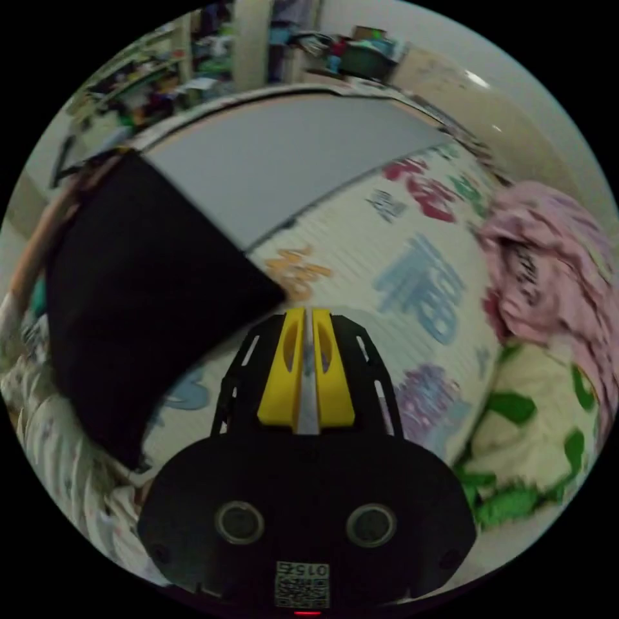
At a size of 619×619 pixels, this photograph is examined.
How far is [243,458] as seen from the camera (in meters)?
0.043

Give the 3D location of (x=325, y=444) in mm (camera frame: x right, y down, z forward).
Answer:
(4, 39, 47)

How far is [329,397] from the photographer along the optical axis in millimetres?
69

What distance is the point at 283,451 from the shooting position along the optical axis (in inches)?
1.79

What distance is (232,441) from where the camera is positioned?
47 millimetres

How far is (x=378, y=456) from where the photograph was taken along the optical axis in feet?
0.142

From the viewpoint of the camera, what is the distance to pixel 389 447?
0.045m

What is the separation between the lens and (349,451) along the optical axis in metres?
0.045

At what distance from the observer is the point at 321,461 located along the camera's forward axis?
43mm

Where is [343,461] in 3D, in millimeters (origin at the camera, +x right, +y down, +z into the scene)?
(10, 43, 43)

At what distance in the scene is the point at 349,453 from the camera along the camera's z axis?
4.5 cm
